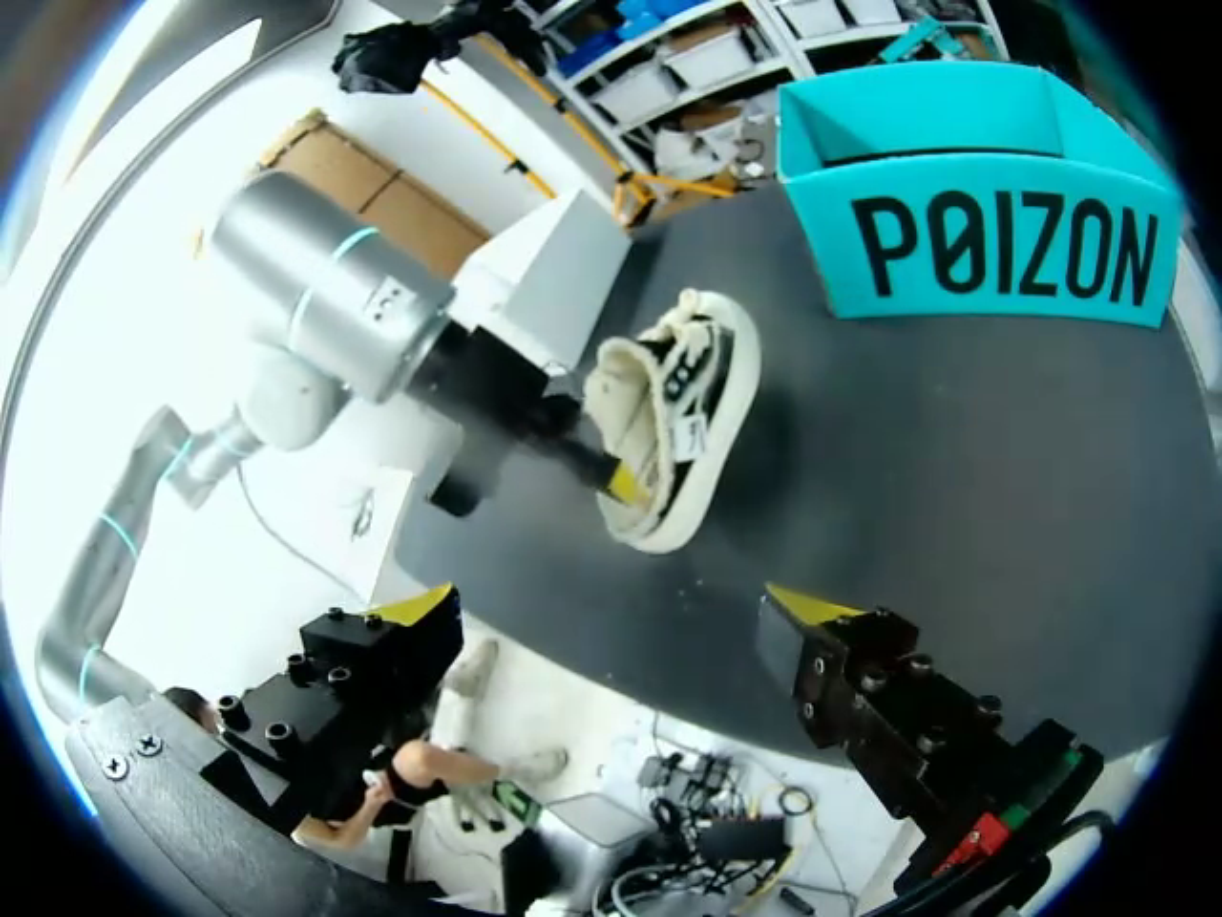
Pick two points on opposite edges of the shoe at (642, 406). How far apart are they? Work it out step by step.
Actual span ≈ 13.7 cm
Edge pixels: (585, 382), (731, 443)
Apparent span = √((731 − 585)² + (443 − 382)²) = 158 px
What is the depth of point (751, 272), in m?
0.426
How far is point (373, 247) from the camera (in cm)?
18.9
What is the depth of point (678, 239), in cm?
55.8
